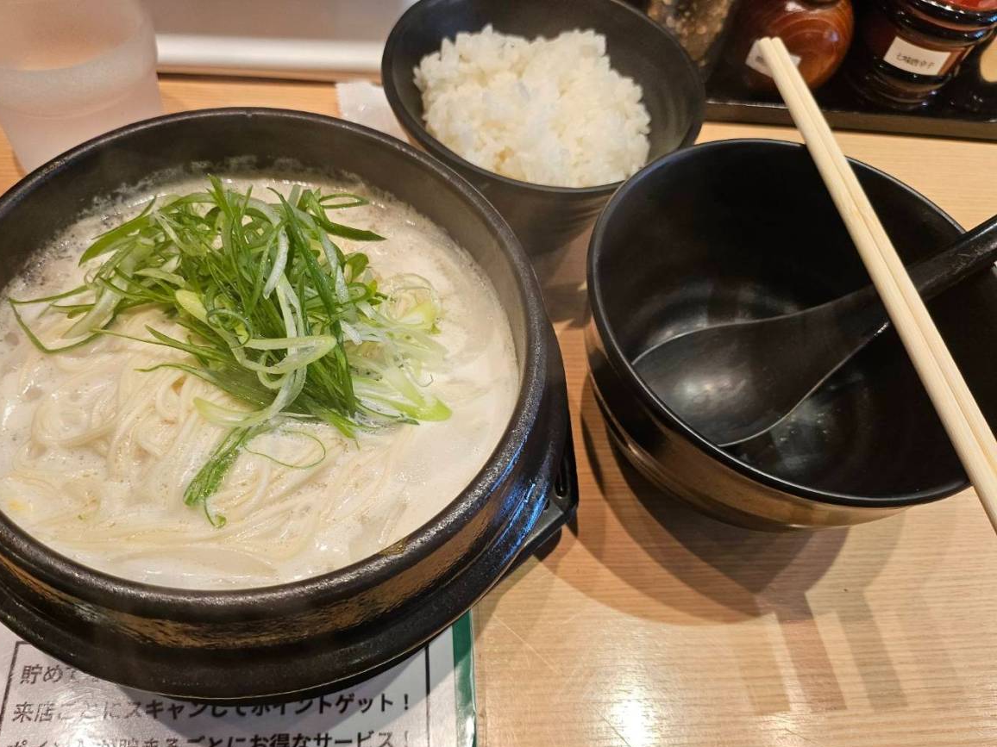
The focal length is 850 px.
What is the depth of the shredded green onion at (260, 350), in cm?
26.1
